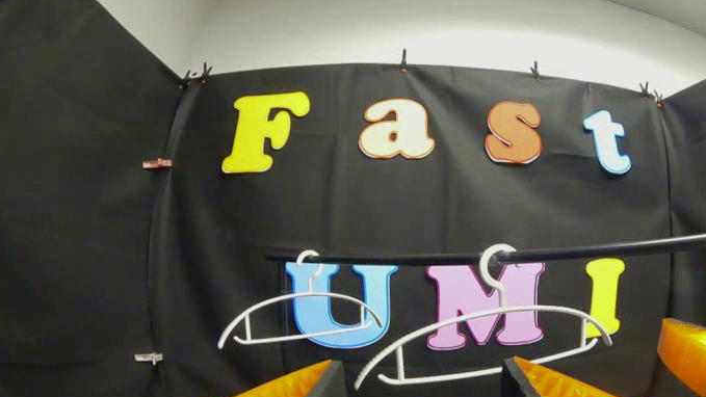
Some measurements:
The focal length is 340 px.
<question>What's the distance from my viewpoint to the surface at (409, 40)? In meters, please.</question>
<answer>1.58 m from the camera.</answer>
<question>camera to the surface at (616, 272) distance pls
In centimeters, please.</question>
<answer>Approximately 81 cm.</answer>
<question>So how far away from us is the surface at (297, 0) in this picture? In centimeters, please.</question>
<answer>Estimated at 179 cm.</answer>
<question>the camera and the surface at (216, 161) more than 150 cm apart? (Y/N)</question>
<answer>N</answer>
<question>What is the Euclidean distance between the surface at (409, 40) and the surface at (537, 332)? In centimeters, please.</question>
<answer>roughly 165 cm</answer>
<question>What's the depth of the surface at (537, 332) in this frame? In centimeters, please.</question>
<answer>Its depth is about 78 cm.</answer>
